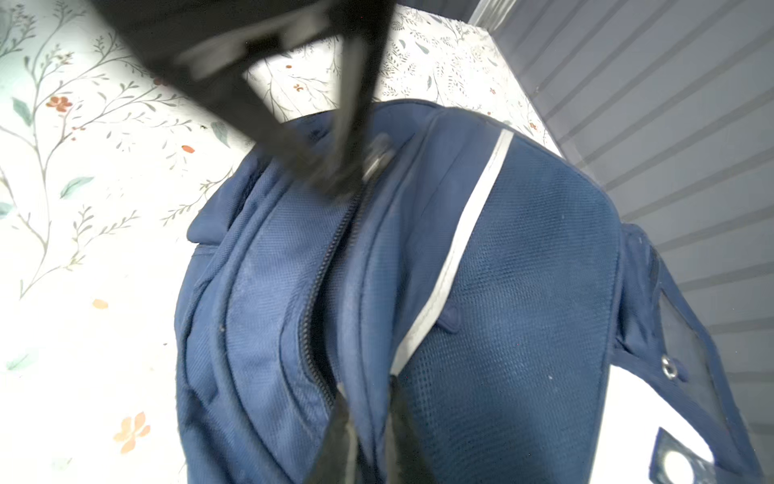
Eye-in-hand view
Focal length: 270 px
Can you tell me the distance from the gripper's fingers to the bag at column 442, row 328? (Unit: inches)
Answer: roughly 1.7 inches
